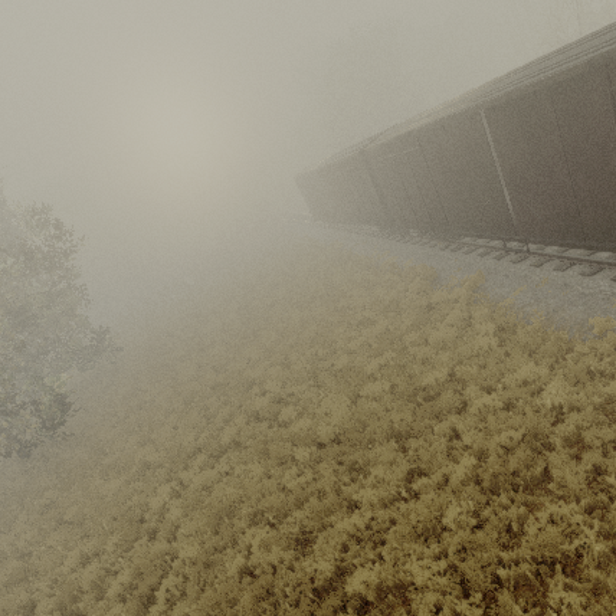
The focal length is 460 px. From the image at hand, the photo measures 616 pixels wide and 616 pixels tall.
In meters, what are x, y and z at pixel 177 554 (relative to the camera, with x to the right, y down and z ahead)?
(-2.82, 5.38, 9.62)

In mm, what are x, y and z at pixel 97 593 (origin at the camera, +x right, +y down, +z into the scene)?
(-4673, 6364, 9864)

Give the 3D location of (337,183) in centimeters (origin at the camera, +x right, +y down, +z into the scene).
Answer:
(182, -701, 2780)

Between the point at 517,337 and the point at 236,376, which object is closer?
the point at 517,337

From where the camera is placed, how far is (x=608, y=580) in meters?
5.13

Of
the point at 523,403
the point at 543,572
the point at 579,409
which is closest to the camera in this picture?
the point at 543,572

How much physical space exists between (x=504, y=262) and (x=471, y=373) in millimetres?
6295

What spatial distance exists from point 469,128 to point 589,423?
8.47 metres

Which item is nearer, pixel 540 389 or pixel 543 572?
pixel 543 572

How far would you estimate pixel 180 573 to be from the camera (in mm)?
8970

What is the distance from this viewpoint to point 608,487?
20.6ft

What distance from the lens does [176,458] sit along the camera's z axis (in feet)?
46.9

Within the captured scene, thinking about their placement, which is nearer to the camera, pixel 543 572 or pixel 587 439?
pixel 543 572

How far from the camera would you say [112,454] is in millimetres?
17375

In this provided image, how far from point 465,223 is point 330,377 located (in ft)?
22.3

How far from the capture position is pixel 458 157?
13826 mm

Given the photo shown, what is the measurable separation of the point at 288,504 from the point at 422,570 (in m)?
3.54

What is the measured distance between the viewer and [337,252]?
29881 mm

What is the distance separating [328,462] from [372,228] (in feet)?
76.5

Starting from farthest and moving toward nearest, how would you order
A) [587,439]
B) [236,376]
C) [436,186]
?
[236,376] > [436,186] > [587,439]

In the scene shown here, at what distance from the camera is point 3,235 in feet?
89.8

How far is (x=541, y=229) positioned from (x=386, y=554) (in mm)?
8812
